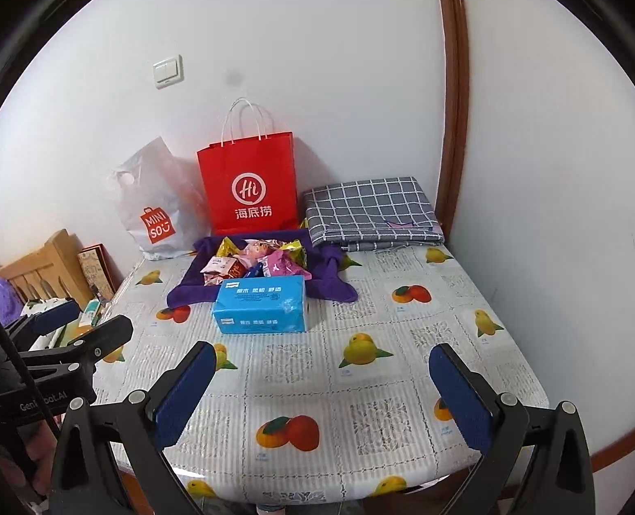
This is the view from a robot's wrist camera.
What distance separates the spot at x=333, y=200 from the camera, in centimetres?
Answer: Close to 69.4 centimetres.
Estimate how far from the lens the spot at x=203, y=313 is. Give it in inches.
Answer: Maybe 18.2 inches.
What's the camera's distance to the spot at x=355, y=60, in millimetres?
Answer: Close to 516 millimetres.
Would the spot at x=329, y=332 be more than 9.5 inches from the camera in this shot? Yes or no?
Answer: Yes
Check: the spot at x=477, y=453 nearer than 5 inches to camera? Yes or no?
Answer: No
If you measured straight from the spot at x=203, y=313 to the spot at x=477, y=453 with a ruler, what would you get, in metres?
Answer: About 0.537 metres, straight-line.
